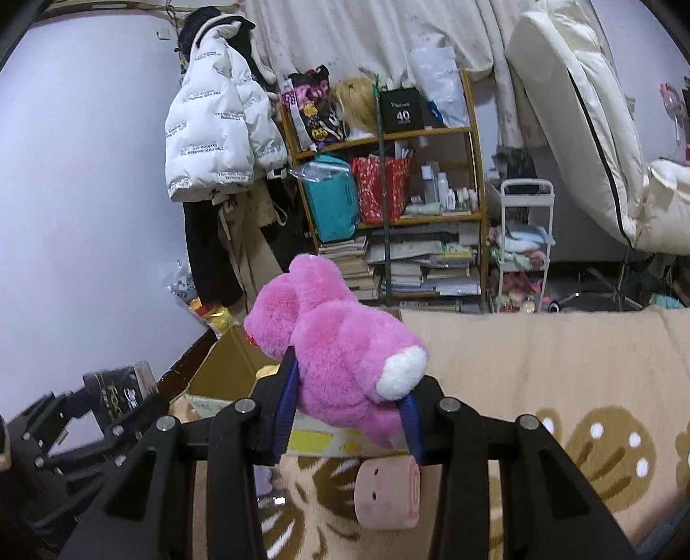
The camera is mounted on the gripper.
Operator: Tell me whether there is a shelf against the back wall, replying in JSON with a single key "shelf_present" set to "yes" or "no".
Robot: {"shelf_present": "yes"}
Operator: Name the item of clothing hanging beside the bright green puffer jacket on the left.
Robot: The puffer jacket hanging on the left is white, not bright green, and dark clothing hangs with it.
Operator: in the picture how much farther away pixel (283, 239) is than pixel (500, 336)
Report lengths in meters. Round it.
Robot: 0.79 m.
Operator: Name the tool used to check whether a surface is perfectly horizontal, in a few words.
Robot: A spirit level
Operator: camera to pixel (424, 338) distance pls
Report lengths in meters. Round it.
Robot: 0.43 m.
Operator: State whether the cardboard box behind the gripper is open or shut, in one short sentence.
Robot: The cardboard box is open.
